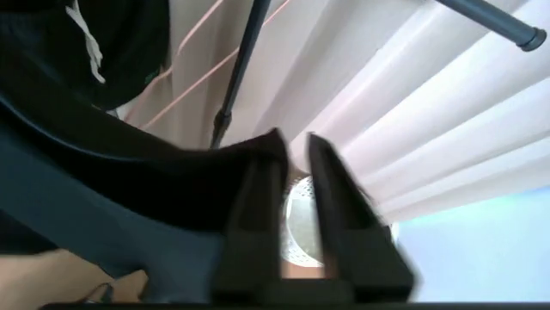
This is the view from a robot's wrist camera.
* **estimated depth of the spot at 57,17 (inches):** 15
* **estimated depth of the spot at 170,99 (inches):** 34
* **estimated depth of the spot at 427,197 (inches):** 46
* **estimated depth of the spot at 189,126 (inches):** 42
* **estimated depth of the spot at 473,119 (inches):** 29
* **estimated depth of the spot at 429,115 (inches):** 30
